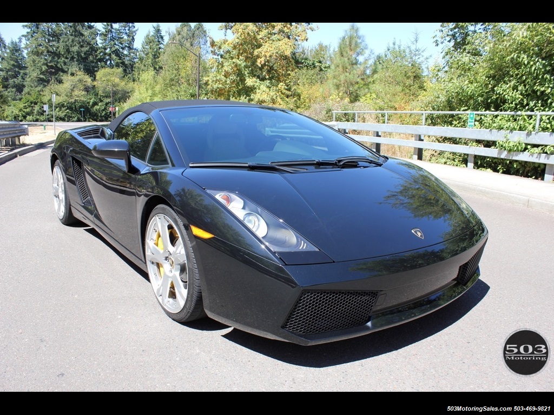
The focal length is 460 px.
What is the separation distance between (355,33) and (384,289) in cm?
4605

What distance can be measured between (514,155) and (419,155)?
3.05 m

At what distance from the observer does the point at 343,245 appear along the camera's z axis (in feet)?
7.50

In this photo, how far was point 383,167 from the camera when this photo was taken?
3.34 m

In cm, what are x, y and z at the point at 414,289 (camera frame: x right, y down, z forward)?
(71, 42, 237)

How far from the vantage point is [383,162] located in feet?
11.6

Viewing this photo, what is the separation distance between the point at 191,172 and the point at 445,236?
1.52 m

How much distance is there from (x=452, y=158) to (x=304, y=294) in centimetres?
975

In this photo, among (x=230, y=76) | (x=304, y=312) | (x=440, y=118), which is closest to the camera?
(x=304, y=312)

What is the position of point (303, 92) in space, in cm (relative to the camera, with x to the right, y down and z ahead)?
(221, -968, 3894)

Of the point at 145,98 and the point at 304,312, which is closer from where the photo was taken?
the point at 304,312

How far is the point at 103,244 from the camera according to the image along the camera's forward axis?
4.44 meters

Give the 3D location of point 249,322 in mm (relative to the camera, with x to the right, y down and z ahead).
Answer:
(-140, 578, 2316)

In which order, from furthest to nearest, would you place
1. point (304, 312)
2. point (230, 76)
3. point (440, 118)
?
point (230, 76) > point (440, 118) > point (304, 312)

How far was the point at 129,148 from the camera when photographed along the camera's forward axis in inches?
138

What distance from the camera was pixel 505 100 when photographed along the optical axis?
9883 millimetres

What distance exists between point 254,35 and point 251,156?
31.7m

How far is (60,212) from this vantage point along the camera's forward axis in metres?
5.10

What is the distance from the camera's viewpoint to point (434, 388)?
84.7 inches

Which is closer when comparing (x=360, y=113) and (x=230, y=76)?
(x=360, y=113)

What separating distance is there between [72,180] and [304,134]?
238 cm

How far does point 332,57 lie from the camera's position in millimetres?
45188

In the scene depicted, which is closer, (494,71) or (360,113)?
(494,71)
